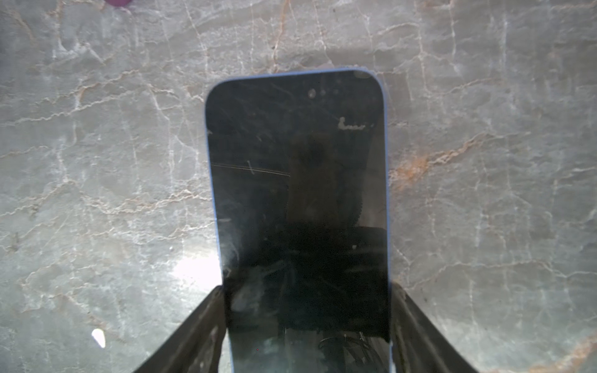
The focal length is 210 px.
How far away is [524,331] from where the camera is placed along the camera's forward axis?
0.10 meters

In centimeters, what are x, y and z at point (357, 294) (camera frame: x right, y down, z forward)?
(2.1, 4.3, 8.5)

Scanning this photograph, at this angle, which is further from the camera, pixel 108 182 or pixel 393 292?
pixel 108 182

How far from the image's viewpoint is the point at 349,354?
0.285 ft

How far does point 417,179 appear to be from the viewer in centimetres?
10.4

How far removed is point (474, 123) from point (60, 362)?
0.29 m

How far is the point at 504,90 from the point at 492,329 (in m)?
0.11

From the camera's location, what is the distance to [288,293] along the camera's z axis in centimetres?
8.5

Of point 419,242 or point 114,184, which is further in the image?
point 114,184

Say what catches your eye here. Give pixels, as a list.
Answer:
- blue-edged phone [297,193]

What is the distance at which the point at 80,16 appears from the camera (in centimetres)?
12.4

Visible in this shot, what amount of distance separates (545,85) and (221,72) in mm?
156

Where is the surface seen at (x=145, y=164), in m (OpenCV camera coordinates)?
(-0.096, -0.008, 0.125)

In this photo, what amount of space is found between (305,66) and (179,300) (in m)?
0.15

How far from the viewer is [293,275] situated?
0.278 ft

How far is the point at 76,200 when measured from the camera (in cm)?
13.3

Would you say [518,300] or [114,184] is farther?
[114,184]

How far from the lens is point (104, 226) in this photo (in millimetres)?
131
